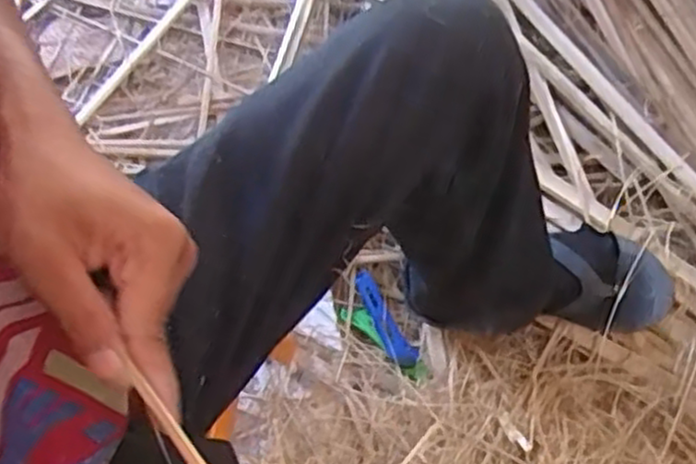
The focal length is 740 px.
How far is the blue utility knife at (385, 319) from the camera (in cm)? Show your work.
Edges: (355, 275), (414, 366)
Actual size across the line of sight ≈ 13.5 cm
Size in the image = √((414 − 355)² + (366 − 275)²) = 108 px
Depth = focal length × actual size ÷ size in the image = 740 × 13.5 ÷ 108 = 92.5 cm
